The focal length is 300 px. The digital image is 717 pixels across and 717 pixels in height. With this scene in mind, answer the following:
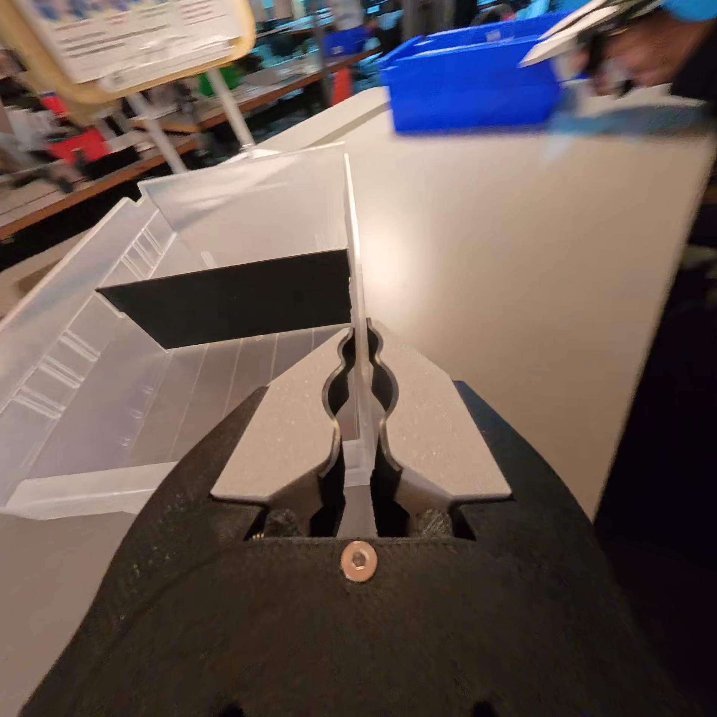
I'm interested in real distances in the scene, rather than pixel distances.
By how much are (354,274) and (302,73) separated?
246.8 cm

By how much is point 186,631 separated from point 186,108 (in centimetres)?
228.9

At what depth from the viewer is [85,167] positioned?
126.0cm

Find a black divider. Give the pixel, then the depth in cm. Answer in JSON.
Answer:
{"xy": [240, 295], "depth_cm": 24.0}

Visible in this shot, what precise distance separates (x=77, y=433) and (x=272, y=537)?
0.220 meters

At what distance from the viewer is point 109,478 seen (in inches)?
5.98

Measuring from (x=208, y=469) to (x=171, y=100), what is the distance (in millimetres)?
2367

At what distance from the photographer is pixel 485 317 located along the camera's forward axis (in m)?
0.258

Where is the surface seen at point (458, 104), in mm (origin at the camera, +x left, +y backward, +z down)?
(-170, -513, -432)

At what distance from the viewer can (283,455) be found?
0.073 metres

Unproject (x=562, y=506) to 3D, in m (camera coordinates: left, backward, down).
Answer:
(-0.042, -0.062, 0.031)

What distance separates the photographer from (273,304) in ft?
0.824

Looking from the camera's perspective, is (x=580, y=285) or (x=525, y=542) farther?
(x=580, y=285)

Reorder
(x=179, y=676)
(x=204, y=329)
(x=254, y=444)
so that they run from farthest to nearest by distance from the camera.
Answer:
(x=204, y=329) → (x=254, y=444) → (x=179, y=676)

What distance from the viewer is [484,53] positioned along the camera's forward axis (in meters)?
0.447

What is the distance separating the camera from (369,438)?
142mm

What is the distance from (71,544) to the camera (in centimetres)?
19.2

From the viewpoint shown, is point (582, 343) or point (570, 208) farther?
point (570, 208)

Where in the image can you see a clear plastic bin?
(116,388)
